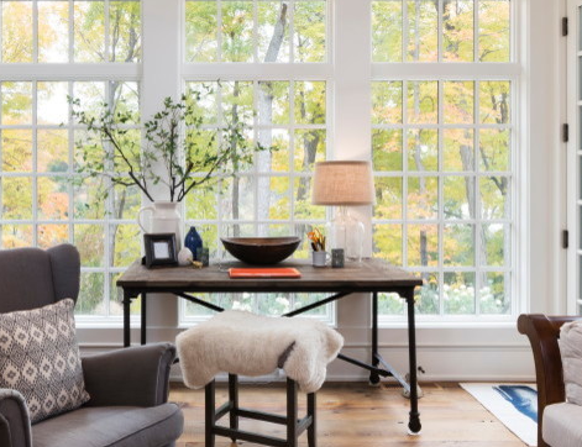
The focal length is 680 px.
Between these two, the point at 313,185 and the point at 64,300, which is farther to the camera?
the point at 313,185

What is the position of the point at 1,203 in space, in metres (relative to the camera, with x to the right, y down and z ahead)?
(-1.79, -0.13, 4.06)

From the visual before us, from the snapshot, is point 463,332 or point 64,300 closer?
point 64,300

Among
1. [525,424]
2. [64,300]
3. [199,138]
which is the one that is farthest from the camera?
[199,138]

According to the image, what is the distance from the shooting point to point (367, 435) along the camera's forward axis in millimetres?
3321

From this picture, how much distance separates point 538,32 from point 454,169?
0.94m

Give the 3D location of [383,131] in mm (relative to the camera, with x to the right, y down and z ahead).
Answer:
(568, -571, 4303)

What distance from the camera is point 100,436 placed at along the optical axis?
2080mm

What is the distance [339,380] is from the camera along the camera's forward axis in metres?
4.20

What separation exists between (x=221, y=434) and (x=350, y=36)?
2.49 metres

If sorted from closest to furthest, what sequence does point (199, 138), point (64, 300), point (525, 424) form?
point (64, 300)
point (525, 424)
point (199, 138)

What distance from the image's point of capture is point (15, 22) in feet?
13.3

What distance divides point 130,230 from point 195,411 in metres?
1.22

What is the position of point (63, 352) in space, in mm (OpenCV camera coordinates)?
(-829, 472, 2400)

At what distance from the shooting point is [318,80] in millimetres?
4229

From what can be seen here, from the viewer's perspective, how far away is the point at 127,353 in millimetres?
2490

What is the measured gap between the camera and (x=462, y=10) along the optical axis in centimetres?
436

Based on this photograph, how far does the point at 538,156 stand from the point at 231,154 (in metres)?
1.85

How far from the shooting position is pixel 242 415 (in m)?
3.02

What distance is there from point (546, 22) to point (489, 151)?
32.2 inches

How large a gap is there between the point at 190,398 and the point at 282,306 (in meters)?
0.84

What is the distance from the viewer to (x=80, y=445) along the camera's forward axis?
2.01 metres

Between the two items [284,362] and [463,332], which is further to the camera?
[463,332]
